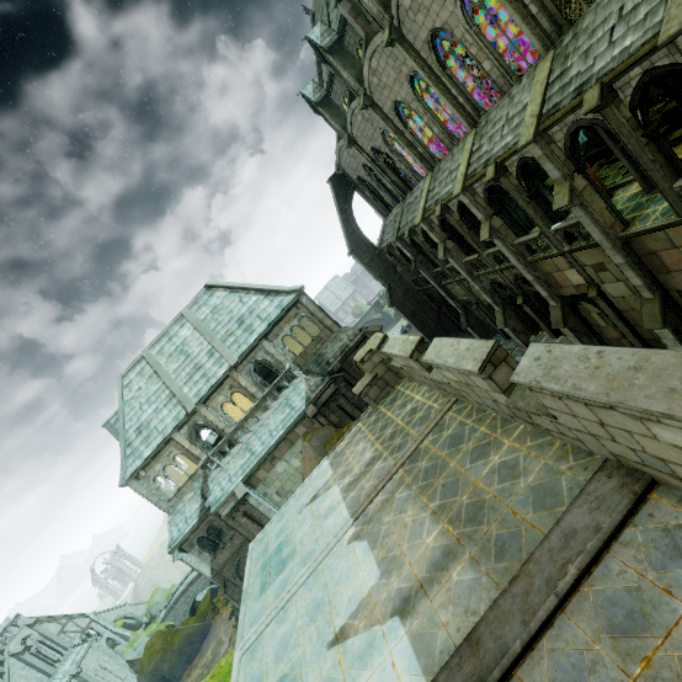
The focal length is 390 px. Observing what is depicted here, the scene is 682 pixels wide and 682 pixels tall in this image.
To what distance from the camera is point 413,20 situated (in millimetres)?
19276

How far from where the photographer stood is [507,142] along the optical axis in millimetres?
17116

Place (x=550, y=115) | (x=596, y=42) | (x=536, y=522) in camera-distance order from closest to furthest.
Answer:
(x=536, y=522) < (x=596, y=42) < (x=550, y=115)

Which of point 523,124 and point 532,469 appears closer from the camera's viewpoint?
point 532,469

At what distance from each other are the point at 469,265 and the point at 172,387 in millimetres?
23293

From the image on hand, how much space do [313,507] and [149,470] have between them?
68.7 feet

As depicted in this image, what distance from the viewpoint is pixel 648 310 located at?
54.4 ft

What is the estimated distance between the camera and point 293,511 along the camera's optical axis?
13.7 meters

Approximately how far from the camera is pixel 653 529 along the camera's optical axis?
14.5 feet

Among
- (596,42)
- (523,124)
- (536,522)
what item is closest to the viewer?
(536,522)

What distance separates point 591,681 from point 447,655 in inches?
76.5

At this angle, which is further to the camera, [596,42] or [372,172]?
[372,172]

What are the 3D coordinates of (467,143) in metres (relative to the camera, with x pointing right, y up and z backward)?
(6.87, 10.66, -21.40)

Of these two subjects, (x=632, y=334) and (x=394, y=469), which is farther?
(x=632, y=334)

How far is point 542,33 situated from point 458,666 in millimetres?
19793

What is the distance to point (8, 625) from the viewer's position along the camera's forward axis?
40.5 m

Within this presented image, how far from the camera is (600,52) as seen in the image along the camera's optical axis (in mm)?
12308

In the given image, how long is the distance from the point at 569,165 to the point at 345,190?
25.2 m

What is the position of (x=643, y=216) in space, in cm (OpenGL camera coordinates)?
(1204, 496, -1524)

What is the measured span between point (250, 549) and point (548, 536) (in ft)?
39.4

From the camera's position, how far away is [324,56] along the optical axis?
2611 centimetres

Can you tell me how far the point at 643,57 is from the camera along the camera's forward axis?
10.8 metres

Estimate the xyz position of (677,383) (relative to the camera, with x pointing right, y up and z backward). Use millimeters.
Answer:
(3031, -384, -3371)
